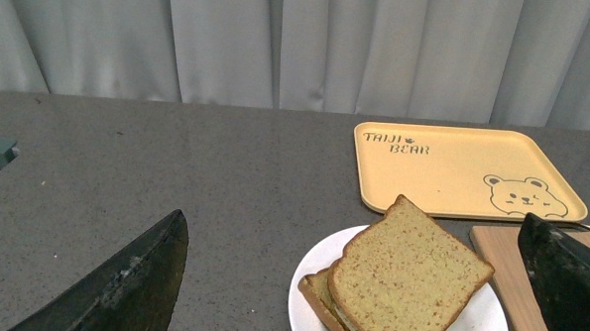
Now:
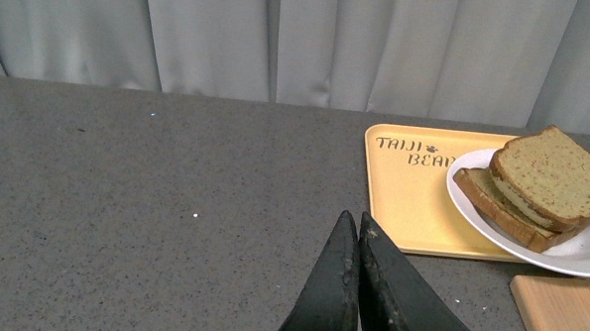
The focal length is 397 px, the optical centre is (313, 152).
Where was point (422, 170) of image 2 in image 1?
[402, 157]
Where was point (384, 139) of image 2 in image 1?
[370, 134]
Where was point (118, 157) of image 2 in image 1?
[153, 153]
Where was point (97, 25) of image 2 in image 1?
[130, 47]
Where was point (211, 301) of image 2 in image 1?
[240, 251]
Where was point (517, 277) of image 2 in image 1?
[474, 228]
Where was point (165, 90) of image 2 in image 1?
[185, 101]
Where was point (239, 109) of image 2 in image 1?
[248, 114]
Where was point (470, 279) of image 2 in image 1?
hidden
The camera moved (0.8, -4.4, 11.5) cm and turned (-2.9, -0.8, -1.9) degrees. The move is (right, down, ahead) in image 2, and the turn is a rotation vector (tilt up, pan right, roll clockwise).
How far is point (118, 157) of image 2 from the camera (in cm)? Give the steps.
In image 1: (153, 153)
Lens distortion: small
With the camera's turn undone = (153, 153) rotated by (2.9, 0.8, 1.9) degrees = (160, 128)
Shift in x = 160 - 118 = 42 px
Pixels from centre = 160 - 313 = -153 px
Depth = (focal length × move right - pixels from centre × move ahead) / shift = (397 × 0.8 - (-153) × 11.5) / 42 = (317.6 - (-1759.5)) / 42 = 2077.1 / 42 = 49.5 cm
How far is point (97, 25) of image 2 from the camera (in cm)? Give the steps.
In image 1: (130, 47)
Lens distortion: small
With the camera's turn undone = (130, 47) rotated by (2.9, 0.8, 1.9) degrees = (138, 20)
Shift in x = 138 - 97 = 41 px
Pixels from centre = 138 - 313 = -175 px
Depth = (focal length × move right - pixels from centre × move ahead) / shift = (397 × 0.8 - (-175) × 11.5) / 41 = (317.6 - (-2012.5)) / 41 = 2330.1 / 41 = 56.8 cm
